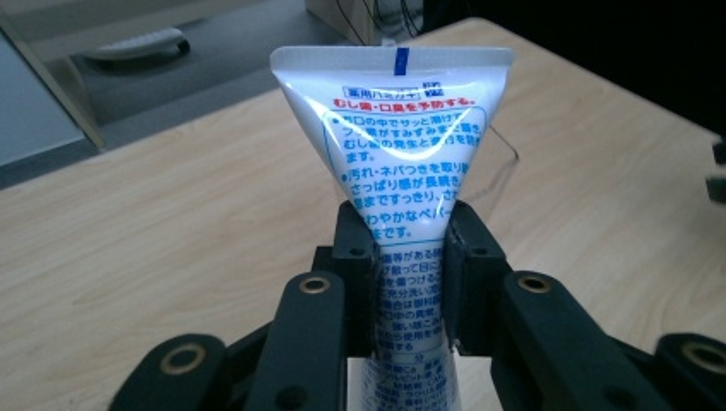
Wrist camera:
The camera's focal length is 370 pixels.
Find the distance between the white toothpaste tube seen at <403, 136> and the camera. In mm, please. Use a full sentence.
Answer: The z-distance from the camera to the white toothpaste tube seen at <403, 136> is 93 millimetres.
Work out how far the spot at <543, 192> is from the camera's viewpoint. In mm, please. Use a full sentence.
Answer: The spot at <543, 192> has a depth from the camera of 369 millimetres.
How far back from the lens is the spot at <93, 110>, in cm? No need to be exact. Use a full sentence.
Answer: From where the picture was taken, the spot at <93, 110> is about 149 centimetres away.
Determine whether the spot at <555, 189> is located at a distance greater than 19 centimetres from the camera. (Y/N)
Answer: Y.
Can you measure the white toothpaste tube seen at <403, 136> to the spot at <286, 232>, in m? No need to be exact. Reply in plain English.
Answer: Straight-line distance, the white toothpaste tube seen at <403, 136> to the spot at <286, 232>: 0.27 metres.
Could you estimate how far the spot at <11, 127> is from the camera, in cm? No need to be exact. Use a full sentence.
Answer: The estimated depth of the spot at <11, 127> from the camera is 117 centimetres.
